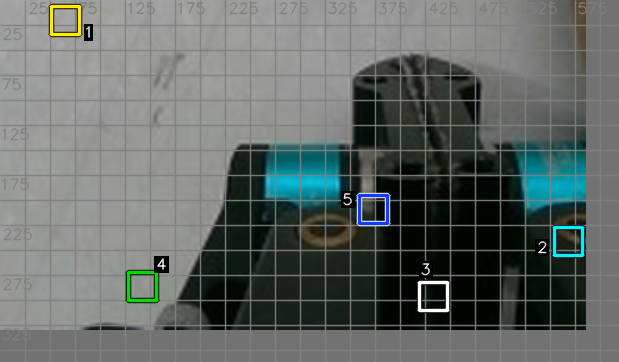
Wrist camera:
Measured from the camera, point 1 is 0.161 meters away.
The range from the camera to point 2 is 0.065 meters.
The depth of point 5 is 0.079 meters.
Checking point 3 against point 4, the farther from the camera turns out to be point 4.
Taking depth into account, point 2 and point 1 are 0.130 meters apart.
